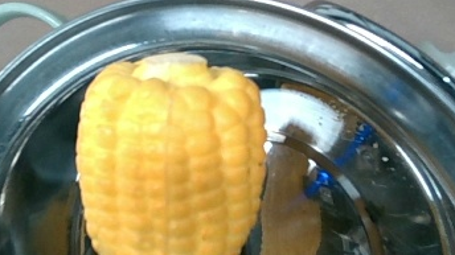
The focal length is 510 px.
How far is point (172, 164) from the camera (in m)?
0.114
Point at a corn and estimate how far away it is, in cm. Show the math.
Pixel: (171, 181)
Endpoints: (83, 216), (257, 216)
Size in pixels = 257 - 83 = 174 px
Actual size: about 4.2 cm
Depth = focal length * actual size / size in pixels = 510 * 4.2 / 174 = 12.3 cm
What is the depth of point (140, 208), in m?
0.116
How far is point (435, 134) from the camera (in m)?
0.156
